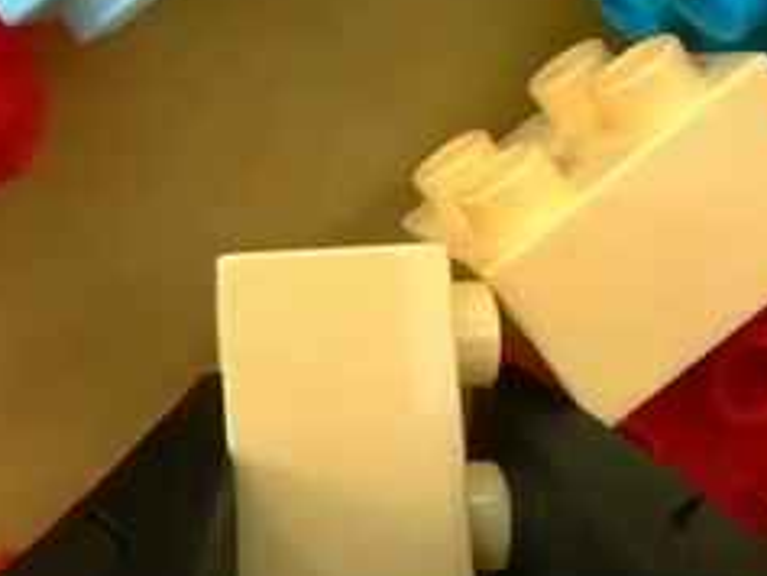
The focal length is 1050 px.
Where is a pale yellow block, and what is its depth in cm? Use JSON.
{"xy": [357, 338], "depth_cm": 8.4}
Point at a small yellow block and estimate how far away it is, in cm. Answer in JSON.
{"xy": [661, 202], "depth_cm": 9.2}
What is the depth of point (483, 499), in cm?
8.6
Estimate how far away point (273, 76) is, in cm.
12.4
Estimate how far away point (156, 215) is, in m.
0.128
